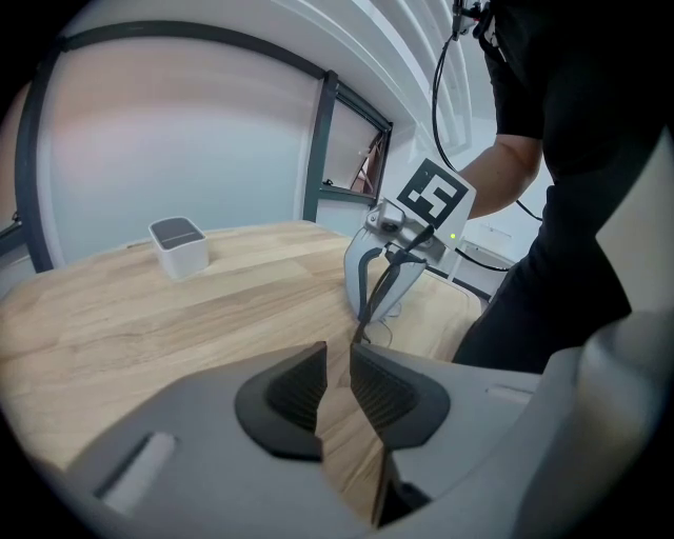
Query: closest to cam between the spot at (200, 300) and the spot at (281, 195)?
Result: spot at (200, 300)
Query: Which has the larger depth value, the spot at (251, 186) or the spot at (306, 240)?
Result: spot at (251, 186)
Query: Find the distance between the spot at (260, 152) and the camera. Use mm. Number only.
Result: 790
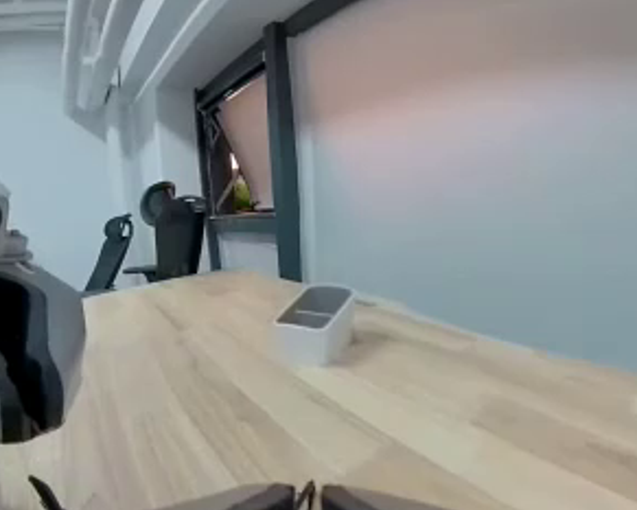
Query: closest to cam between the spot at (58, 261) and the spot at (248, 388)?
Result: spot at (248, 388)
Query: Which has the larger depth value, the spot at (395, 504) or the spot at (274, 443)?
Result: spot at (274, 443)
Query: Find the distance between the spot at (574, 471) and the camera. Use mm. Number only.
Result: 225
